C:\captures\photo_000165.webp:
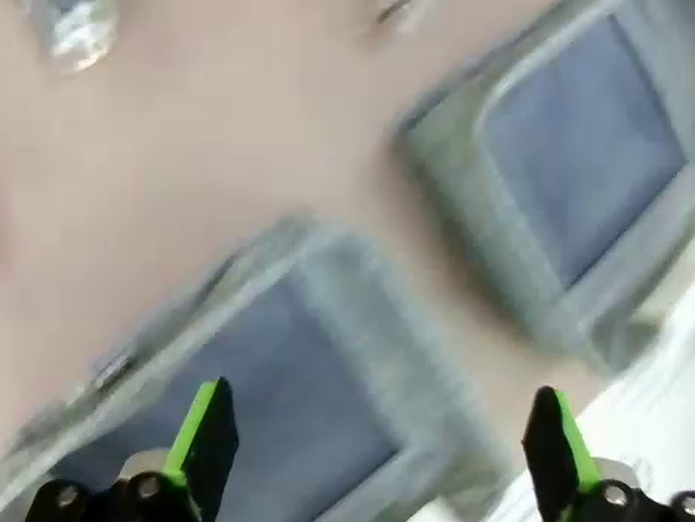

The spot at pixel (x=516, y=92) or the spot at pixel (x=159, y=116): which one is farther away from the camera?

The spot at pixel (x=516, y=92).

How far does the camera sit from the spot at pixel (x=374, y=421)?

38.5 cm.

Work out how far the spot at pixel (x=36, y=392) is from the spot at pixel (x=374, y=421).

24.8 cm.

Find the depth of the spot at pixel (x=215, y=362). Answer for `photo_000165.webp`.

35.6 cm.

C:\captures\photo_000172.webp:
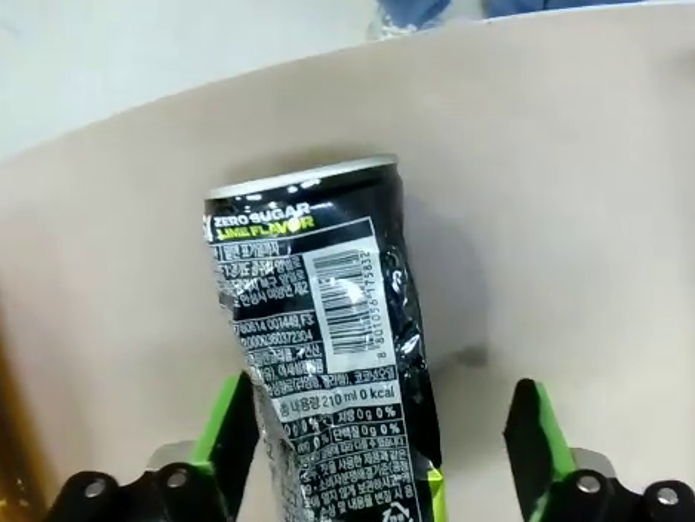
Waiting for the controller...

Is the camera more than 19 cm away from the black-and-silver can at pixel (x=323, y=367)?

No.

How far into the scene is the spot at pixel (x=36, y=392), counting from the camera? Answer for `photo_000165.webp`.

32.8 cm.

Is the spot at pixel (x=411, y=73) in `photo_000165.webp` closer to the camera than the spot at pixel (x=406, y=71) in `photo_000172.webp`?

No.

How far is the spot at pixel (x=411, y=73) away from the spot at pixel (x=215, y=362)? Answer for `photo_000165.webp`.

25.1 cm.

